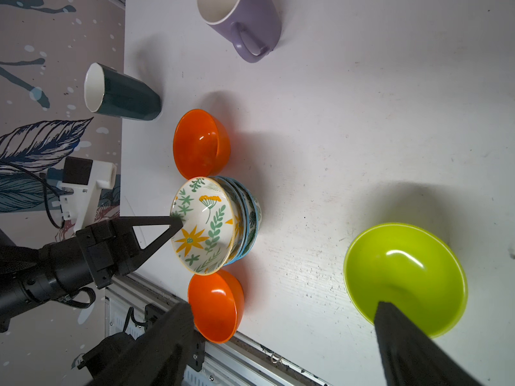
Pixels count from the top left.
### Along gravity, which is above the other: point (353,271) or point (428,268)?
Point (353,271).

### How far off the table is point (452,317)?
5.6 cm.

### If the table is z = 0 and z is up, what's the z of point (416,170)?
0.0 cm.

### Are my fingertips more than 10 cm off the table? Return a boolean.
True.

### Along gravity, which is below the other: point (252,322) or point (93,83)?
Point (252,322).

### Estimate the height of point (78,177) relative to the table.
19.0 cm.

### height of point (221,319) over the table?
2.5 cm.

